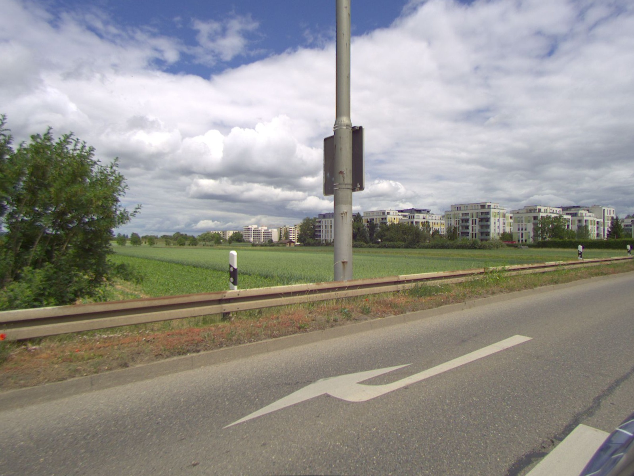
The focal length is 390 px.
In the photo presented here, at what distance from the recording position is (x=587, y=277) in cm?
1345

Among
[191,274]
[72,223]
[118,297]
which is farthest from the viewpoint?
[191,274]

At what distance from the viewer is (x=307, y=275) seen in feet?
76.4

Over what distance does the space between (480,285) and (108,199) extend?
26.9 feet

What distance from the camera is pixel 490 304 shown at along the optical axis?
8600mm

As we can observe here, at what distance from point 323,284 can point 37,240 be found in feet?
13.8

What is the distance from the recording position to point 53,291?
4.54 metres

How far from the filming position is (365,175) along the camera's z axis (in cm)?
787

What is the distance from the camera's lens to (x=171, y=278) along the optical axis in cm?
2567

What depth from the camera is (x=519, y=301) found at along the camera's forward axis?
9156 millimetres

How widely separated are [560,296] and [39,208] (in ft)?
35.6

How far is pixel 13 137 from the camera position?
4877mm

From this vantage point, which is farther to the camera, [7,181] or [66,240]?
[66,240]

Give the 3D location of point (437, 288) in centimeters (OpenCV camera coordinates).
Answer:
(264, 107, 864)

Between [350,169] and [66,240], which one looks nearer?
[66,240]

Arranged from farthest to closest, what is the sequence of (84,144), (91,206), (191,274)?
(191,274)
(91,206)
(84,144)

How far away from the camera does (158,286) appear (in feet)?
66.1

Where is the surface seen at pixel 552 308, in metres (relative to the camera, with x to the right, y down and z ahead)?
(4.87, 1.41, 8.20)

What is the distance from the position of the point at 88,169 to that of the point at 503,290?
29.6 feet

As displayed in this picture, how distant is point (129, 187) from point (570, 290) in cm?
1152

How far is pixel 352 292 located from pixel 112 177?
4.32 meters

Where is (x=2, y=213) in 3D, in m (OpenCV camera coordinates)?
(-3.50, -0.26, 4.34)

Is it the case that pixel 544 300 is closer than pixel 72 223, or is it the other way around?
pixel 72 223
